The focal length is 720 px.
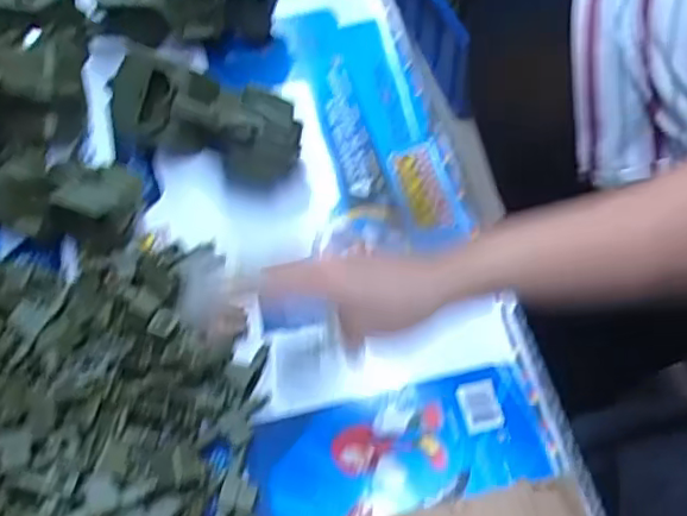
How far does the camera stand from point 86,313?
1.724 ft

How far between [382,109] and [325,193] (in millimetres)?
196

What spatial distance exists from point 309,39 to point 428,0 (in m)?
0.83

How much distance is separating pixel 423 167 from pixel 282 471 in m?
0.29

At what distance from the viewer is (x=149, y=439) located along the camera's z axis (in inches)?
19.76

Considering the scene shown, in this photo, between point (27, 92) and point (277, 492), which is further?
point (27, 92)

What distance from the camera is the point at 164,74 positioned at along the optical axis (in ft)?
2.03

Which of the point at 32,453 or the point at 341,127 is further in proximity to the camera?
the point at 341,127

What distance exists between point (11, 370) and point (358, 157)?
1.093ft

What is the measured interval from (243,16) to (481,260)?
424mm

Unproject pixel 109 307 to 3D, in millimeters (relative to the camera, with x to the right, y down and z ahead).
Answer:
(-182, 38, 559)

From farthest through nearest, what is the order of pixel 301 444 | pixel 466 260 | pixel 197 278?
pixel 197 278 → pixel 301 444 → pixel 466 260

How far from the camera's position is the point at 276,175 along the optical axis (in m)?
0.62

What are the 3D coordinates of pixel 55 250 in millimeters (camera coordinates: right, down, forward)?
(-249, -7, 617)

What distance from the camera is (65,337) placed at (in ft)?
1.66

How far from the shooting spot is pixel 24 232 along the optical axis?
604 mm

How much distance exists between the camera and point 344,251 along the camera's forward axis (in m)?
0.63

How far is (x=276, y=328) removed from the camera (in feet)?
1.98

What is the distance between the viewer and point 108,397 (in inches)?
19.14

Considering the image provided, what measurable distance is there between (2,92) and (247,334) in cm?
29.1

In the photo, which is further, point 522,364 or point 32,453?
point 522,364

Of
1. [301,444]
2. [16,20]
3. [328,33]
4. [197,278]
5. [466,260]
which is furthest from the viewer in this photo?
[328,33]

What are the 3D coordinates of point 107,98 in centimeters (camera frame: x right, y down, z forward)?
(-21.1, -14.3, 63.9)
